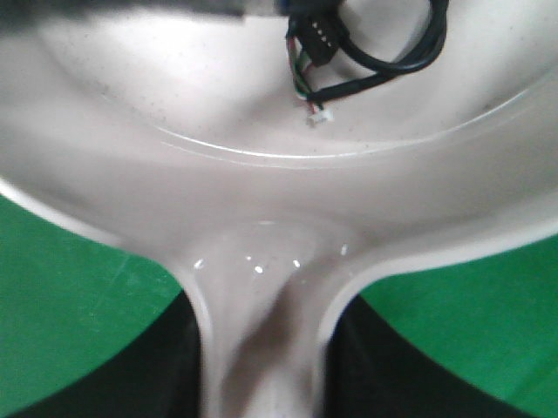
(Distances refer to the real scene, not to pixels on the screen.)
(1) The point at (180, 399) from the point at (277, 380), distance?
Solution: 0.036 meters
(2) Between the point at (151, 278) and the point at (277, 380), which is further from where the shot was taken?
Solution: The point at (151, 278)
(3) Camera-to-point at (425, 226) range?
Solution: 0.119 meters
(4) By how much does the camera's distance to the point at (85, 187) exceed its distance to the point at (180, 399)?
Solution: 0.065 meters
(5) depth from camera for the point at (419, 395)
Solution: 0.065 meters
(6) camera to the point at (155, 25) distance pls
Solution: 0.151 meters
